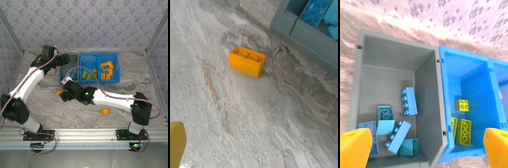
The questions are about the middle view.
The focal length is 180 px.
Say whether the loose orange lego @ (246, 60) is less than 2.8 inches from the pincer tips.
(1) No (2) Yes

(1)

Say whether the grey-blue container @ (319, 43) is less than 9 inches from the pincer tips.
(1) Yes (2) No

(1)

